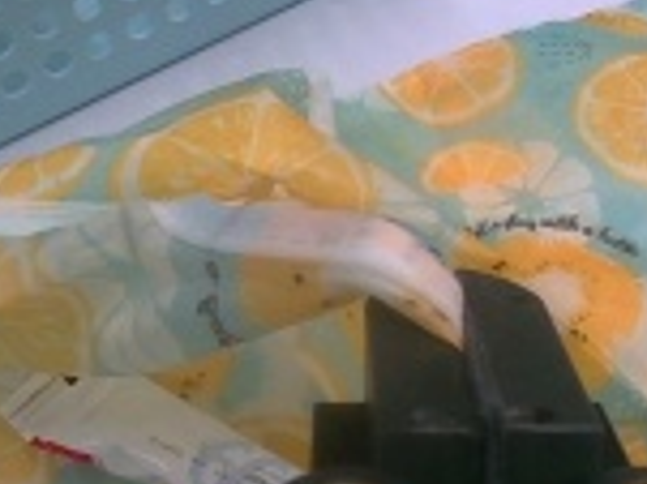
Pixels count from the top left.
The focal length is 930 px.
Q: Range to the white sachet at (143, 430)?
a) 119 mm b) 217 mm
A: b) 217 mm
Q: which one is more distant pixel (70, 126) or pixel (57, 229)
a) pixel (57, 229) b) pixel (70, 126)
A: b) pixel (70, 126)
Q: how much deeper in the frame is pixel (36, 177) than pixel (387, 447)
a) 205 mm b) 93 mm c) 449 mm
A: b) 93 mm
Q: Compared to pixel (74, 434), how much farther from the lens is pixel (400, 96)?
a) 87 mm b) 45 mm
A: a) 87 mm
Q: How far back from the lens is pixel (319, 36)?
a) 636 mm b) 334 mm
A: b) 334 mm
